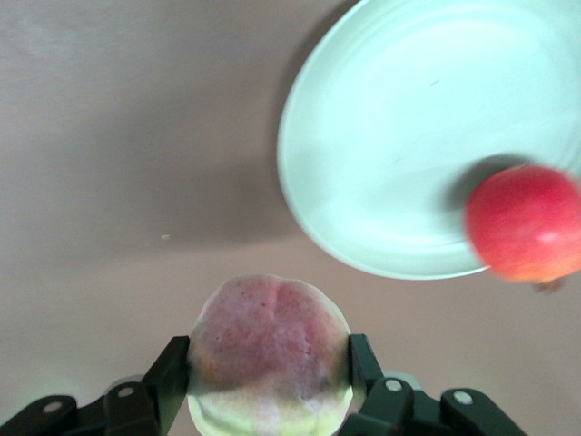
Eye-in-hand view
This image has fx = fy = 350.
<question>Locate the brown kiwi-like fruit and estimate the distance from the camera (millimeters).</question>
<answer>No brown kiwi-like fruit visible.</answer>
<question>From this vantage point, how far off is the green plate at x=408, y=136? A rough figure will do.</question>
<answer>About 250 millimetres.</answer>
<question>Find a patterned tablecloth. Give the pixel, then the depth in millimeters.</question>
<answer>Can't see any patterned tablecloth.</answer>
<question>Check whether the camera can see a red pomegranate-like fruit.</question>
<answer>Yes.</answer>
